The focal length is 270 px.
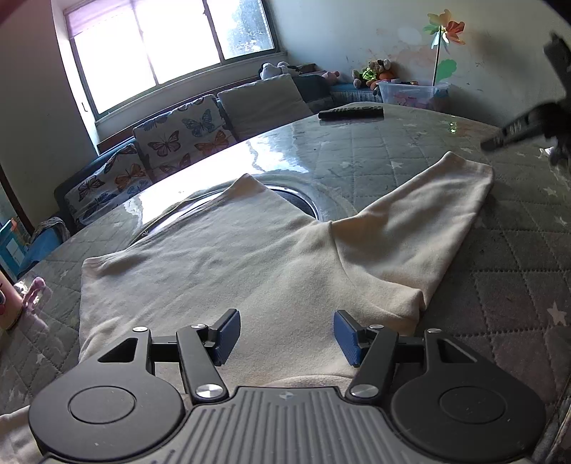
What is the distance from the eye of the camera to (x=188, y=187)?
451mm

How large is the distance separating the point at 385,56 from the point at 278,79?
846mm

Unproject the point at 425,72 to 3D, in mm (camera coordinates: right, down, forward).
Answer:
(921, -1193, 1306)

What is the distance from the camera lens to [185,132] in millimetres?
1547

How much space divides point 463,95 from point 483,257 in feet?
5.261

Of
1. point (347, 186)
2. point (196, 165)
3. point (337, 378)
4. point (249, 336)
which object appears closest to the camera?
point (337, 378)

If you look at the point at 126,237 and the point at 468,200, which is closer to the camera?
the point at 468,200

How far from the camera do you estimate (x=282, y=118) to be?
1.767 metres

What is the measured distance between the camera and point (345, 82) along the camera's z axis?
1963mm

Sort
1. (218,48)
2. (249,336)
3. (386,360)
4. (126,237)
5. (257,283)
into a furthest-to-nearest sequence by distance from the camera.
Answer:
(218,48) > (126,237) > (257,283) > (249,336) > (386,360)

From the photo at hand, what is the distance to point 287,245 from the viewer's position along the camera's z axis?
255mm

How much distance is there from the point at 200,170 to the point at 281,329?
438 millimetres

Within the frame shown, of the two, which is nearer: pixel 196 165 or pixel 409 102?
pixel 196 165

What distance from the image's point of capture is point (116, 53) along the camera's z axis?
1617mm

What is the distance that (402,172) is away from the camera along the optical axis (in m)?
0.318

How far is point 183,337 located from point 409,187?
259mm

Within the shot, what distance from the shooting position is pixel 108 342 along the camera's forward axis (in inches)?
7.79

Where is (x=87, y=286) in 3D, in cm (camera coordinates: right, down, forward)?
(-25.6, 4.6, 26.7)

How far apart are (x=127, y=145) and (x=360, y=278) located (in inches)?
72.10

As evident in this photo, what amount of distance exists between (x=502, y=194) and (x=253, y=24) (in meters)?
3.153

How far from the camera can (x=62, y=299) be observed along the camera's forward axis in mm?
282

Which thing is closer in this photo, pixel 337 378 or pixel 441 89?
pixel 337 378

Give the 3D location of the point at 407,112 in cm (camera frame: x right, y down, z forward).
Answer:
(29.6, -34.3, 54.7)
